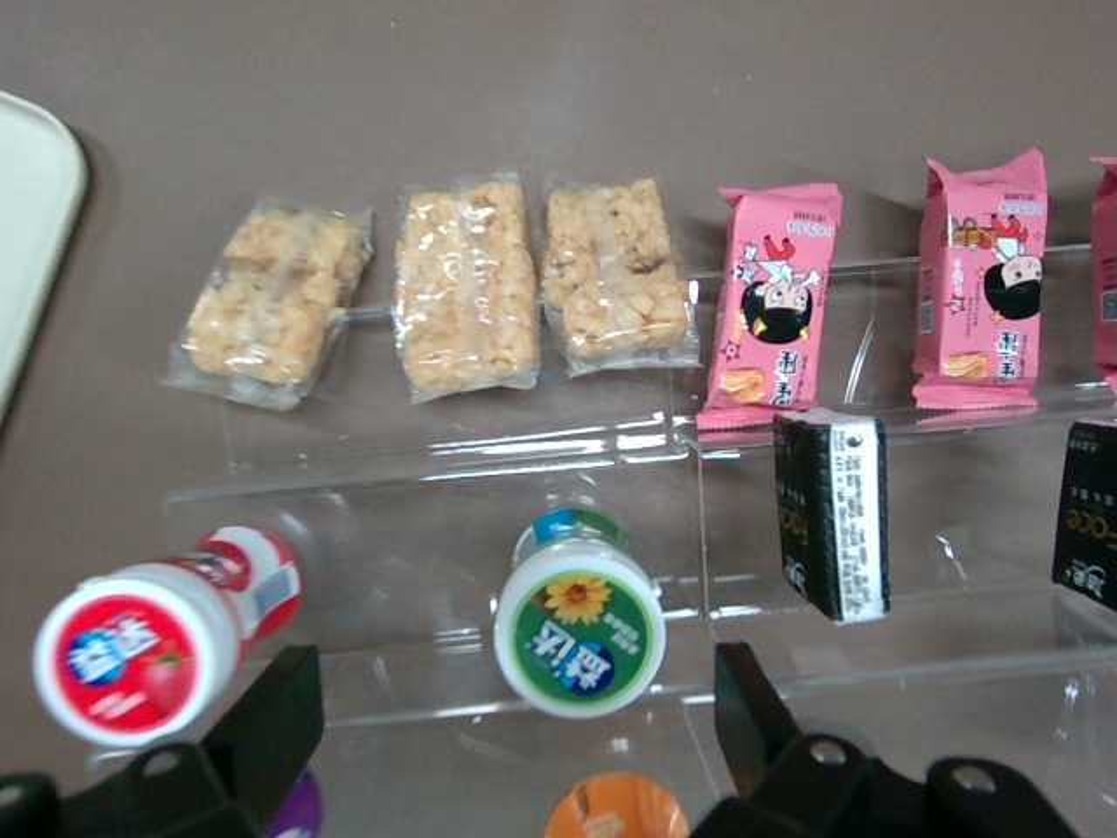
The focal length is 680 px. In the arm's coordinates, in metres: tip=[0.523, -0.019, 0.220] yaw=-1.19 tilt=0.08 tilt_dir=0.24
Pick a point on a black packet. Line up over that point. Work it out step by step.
Black packet: at (831, 463)
Going straight down, the gripper lands at: (535, 577)
Gap right in the picture ≈ 0.106 m
Gap up in the picture ≈ 0.031 m
Picture right, in the arm's axes = (cos(yaw), sin(yaw)) = (cos(-1.19), sin(-1.19)) = (0.372, -0.928)
Picture up, in the arm's axes = (-sin(yaw), cos(yaw)) = (0.928, 0.372)
Move = gap right * picture right + gap up * picture up = 0.106 * (0.372, -0.928) + 0.031 * (0.928, 0.372) = (0.068, -0.087) m
Goal = tip + move = (0.523, -0.019) + (0.068, -0.087) = (0.591, -0.106) m
Length of the move = sqrt(0.068^2 + (-0.087)^2) = 0.110 m
Lined up to begin with (within 0.02 m)? 0.110 >= 0.02, so no
